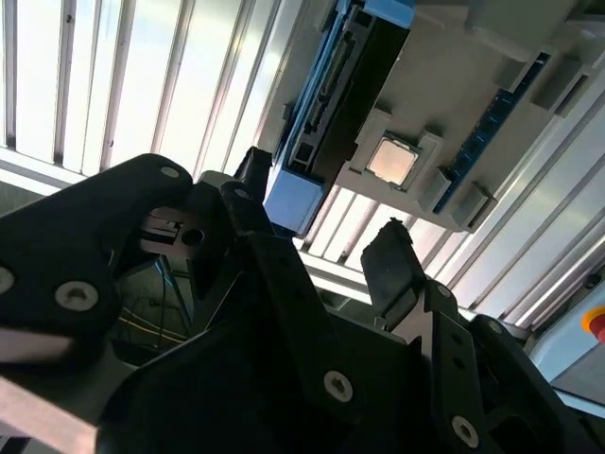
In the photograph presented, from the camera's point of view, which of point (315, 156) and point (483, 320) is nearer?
point (483, 320)

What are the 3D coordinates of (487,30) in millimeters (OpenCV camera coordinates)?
(72, -75, 144)

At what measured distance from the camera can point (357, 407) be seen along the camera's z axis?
63 millimetres

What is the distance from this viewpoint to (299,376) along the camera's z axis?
6.2cm

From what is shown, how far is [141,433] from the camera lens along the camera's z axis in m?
0.051

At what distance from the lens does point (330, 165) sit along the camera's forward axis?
0.163 metres

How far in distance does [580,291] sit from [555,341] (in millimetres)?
58

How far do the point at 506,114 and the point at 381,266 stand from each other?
199 millimetres

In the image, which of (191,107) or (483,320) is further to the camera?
(191,107)

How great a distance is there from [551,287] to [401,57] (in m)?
0.296

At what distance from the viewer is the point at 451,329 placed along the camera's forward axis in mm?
95

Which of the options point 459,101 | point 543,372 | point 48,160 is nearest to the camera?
point 459,101

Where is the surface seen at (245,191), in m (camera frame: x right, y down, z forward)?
(-0.017, -0.010, 0.114)

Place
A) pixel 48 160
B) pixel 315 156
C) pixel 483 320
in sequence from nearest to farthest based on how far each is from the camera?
pixel 483 320 → pixel 315 156 → pixel 48 160

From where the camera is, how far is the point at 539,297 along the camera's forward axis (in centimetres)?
40.3

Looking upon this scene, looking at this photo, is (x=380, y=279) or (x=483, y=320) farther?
(x=380, y=279)

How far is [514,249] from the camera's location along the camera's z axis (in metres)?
0.370

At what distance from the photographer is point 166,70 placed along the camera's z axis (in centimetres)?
29.2

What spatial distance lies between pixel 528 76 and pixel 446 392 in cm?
26.3

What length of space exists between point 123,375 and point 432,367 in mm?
61

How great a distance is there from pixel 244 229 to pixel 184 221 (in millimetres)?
17

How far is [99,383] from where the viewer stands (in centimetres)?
5.9

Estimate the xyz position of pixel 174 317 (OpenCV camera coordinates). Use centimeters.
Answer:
(-50.6, 36.8, 149.8)
